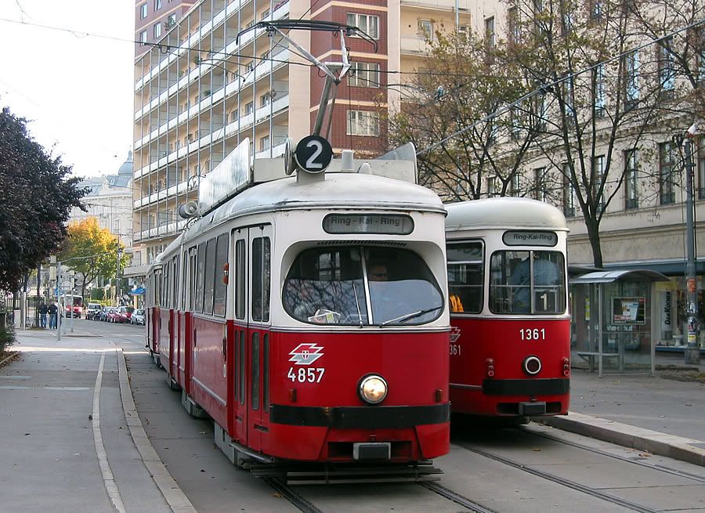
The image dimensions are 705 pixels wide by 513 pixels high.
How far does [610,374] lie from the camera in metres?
22.6

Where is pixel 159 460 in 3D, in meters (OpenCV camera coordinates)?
(-2.11, 2.22, 10.47)

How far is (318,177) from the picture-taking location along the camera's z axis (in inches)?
355

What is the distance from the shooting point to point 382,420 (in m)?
8.28

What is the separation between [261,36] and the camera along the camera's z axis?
55156 millimetres

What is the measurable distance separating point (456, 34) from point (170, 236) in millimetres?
45149

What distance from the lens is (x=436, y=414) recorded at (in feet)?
28.0

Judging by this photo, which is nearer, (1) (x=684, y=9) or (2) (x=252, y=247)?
(2) (x=252, y=247)

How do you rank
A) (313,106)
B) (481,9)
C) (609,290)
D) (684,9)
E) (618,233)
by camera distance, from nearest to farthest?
(609,290) → (684,9) → (618,233) → (481,9) → (313,106)

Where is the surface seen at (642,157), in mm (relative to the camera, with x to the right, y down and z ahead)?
(8104, -2756, 26766)

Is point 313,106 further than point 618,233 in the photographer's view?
Yes

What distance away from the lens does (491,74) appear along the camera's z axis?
2789 cm

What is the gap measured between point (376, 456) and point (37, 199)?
17.6 metres

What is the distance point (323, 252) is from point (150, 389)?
12.1 meters

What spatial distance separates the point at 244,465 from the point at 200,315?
3194 millimetres

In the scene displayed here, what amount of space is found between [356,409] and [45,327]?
51.3m

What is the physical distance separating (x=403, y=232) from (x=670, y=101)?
1988cm

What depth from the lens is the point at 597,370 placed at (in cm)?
2373

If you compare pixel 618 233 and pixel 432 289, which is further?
pixel 618 233

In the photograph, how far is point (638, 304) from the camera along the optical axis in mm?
22469

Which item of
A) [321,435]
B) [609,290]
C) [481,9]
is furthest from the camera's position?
[481,9]

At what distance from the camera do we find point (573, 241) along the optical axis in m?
38.4

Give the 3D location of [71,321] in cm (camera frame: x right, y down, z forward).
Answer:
(-1514, 351, 5169)
